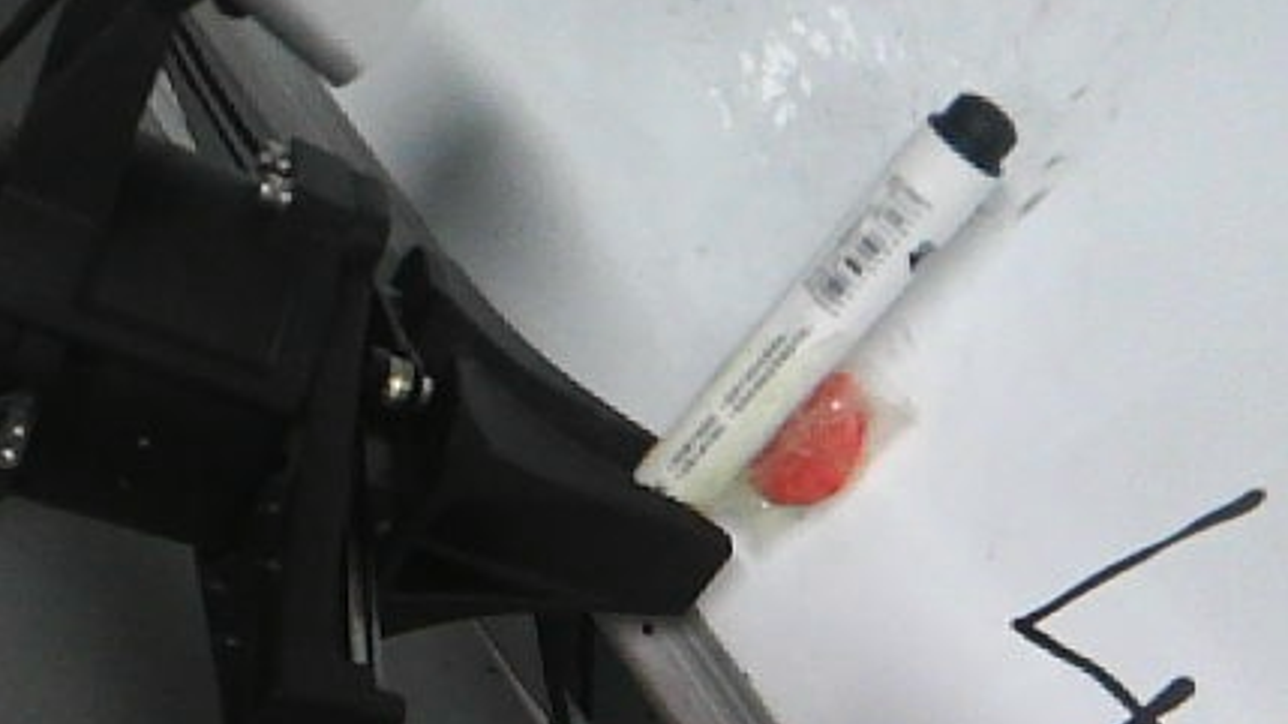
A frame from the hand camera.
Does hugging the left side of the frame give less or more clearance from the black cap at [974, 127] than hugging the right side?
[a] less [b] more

[b]

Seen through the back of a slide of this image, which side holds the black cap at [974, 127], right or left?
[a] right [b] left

[b]

